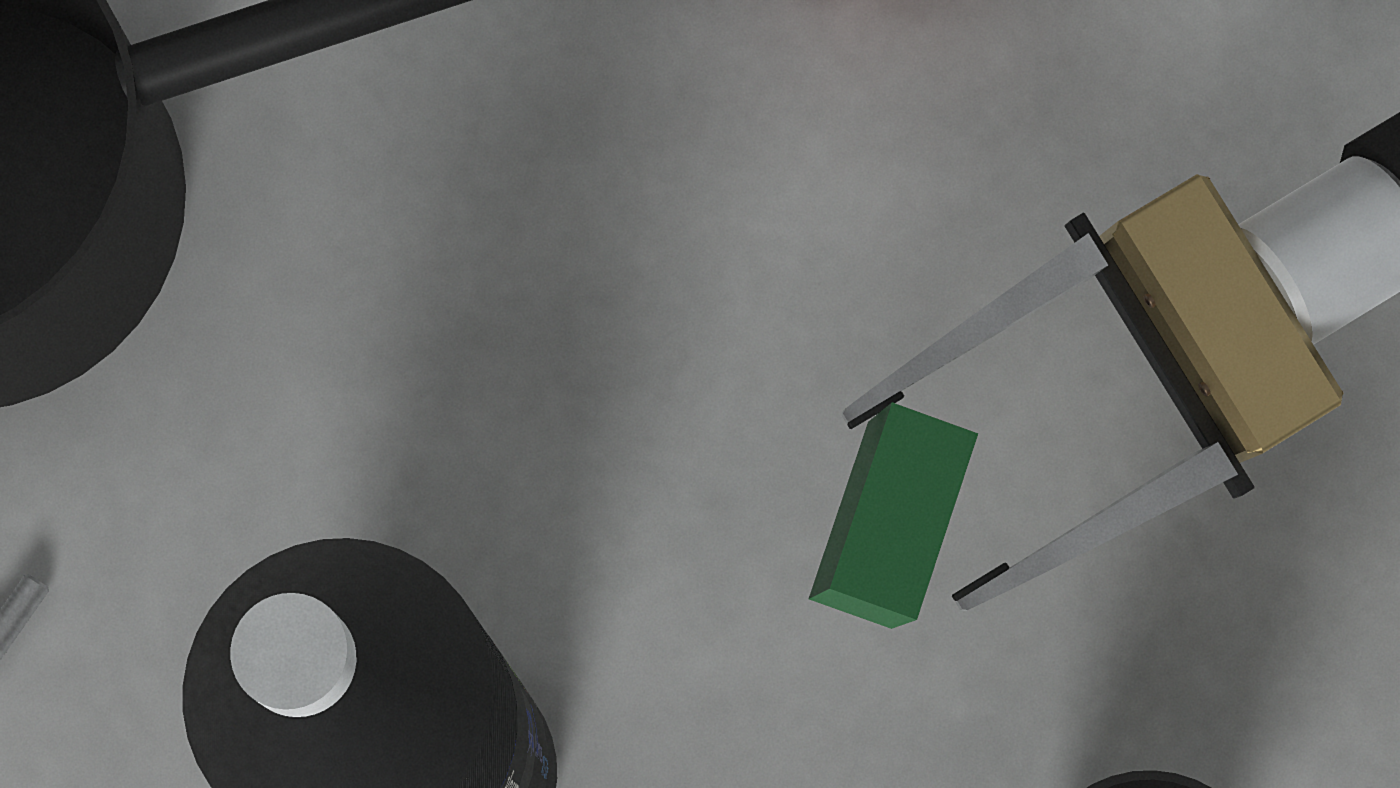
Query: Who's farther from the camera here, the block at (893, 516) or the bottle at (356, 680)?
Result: The block is deeper.
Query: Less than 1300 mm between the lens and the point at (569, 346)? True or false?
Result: True.
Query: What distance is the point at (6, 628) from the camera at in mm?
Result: The camera is 1022 mm from the point at (6, 628).
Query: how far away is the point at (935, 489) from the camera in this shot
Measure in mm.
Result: 889 mm.
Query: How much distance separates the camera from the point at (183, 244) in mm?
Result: I'd estimate 1065 mm.
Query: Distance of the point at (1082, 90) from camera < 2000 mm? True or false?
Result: True.
